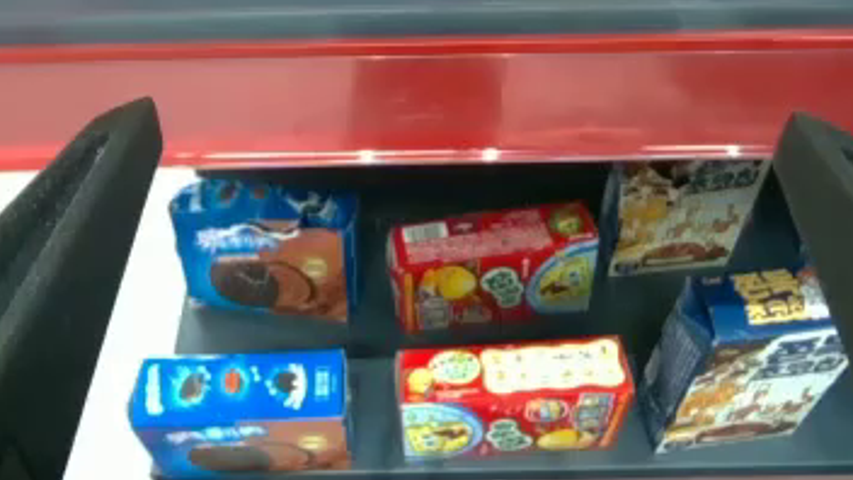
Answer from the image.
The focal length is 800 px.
The longest visible dimension of the chocolate box @ 531,396 is 13.9 cm.
The chocolate box @ 531,396 has a depth from the camera of 48.1 cm.
